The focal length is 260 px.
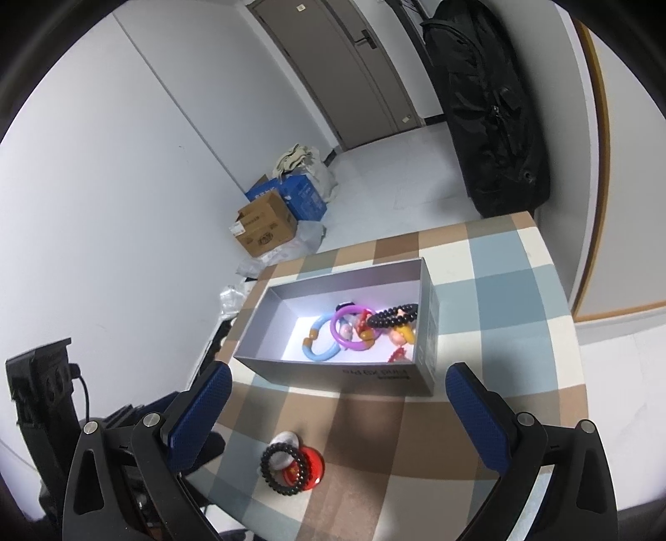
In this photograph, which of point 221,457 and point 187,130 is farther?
point 187,130

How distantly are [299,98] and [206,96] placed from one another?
1.16 metres

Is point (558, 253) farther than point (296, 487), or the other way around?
point (558, 253)

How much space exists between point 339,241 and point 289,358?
1.00 m

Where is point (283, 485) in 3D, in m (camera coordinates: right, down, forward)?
(-0.049, 0.171, 0.173)

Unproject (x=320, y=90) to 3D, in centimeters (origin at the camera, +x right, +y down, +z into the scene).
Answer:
(-17.9, -187.1, 187.2)

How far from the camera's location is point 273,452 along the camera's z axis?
19.1 centimetres

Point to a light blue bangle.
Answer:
(319, 343)

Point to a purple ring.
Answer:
[352,329]

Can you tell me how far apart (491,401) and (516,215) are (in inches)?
10.89

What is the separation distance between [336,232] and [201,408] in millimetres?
1263

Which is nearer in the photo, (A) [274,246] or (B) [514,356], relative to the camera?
(B) [514,356]

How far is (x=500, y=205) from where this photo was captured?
387 mm

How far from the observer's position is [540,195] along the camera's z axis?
332 millimetres

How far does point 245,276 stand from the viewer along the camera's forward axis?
48.96 inches

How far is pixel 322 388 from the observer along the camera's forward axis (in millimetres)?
227

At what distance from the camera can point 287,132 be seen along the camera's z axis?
171.2 centimetres

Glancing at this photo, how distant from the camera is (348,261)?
1.176ft

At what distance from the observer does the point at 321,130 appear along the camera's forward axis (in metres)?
2.19
